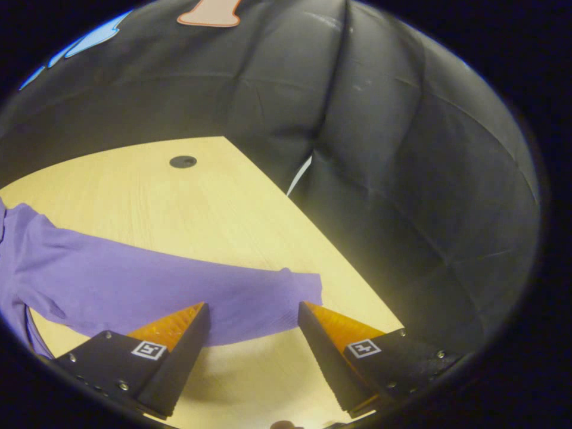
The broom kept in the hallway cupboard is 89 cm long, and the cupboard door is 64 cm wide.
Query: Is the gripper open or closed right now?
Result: The gripper is open, with a gap between its two fingers.
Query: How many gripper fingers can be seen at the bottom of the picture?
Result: Two
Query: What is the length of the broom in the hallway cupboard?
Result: 89 cm
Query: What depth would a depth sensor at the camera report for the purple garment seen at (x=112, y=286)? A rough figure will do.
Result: 11 centimeters
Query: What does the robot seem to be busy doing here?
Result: Handling or folding a garment
